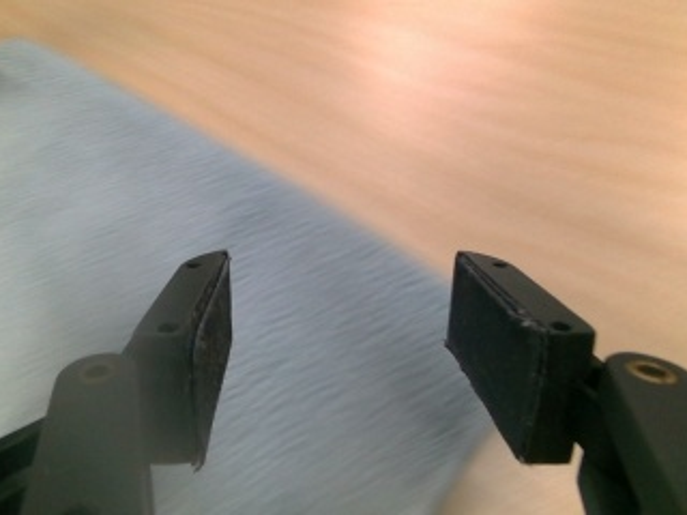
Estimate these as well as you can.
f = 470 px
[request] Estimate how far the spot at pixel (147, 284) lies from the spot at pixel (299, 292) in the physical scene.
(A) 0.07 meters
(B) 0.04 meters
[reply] A
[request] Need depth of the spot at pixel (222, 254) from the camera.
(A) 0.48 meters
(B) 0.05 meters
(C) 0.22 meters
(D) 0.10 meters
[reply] D
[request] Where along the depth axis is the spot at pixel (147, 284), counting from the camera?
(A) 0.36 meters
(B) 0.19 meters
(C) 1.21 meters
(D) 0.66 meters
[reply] B
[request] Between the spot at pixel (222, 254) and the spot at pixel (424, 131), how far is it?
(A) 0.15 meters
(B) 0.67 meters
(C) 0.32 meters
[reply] A
